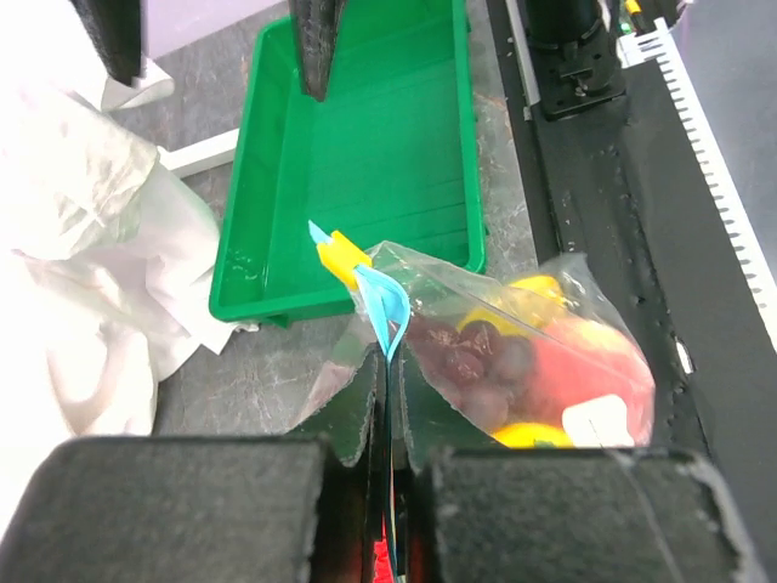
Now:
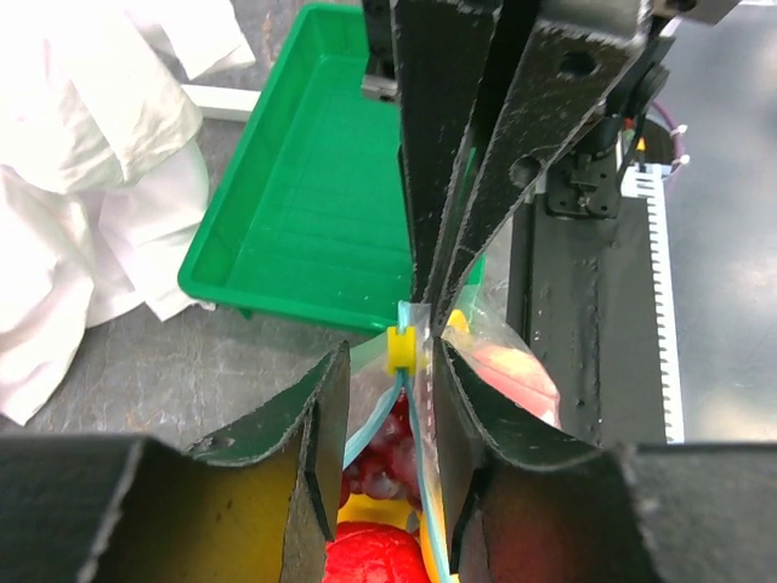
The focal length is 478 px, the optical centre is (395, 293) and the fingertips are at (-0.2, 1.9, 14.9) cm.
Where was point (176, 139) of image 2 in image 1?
[135, 176]
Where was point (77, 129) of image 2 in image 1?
[54, 199]
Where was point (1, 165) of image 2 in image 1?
[12, 250]
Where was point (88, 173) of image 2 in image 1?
[82, 235]
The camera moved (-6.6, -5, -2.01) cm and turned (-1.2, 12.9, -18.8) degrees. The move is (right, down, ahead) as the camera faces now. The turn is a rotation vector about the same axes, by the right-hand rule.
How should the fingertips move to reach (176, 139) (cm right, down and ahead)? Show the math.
Match in image 1: (135, 176)
Lens distortion: small
Without the rotation = (135, 176) rotated by (1.2, -12.9, 18.8) degrees = (39, 36)
Shift in x = 39 - 176 = -137 px
Pixels from centre = 39 - 395 = -356 px
Depth = (focal length * move right - pixels from centre * move ahead) / shift = (478 * (-6.6) - (-356) * (-2.01)) / (-137) = (-3154.8 - 715.56) / (-137) = -3870.36 / (-137) = 28.3 cm
Right of the camera ≈ -13.1 cm
Down from the camera ≈ -9.2 cm
From the fingertips = (right, down, depth) - fingertips = (-13.1, -9.2, 28.3) - (-0.2, 1.9, 14.9) = (-12.9, -11.1, 13.4) cm
Between the fingers? no
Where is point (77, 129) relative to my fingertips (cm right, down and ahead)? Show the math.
Match in image 1: (54, 199)
Lens distortion: small
Without the rotation = (54, 199) rotated by (1.2, -12.9, 18.8) degrees = (-78, 19)
Shift in x = -78 - 77 = -155 px
Pixels from centre = -78 - 395 = -473 px
Depth = (focal length * move right - pixels from centre * move ahead) / shift = (478 * (-6.6) - (-473) * (-2.01)) / (-155) = (-3154.8 - 950.73) / (-155) = -4105.53 / (-155) = 26.5 cm
Right of the camera ≈ -17.9 cm
Down from the camera ≈ -9.2 cm
From the fingertips = (right, down, depth) - fingertips = (-17.9, -9.2, 26.5) - (-0.2, 1.9, 14.9) = (-17.7, -11.1, 11.6) cm
Between the fingers? no
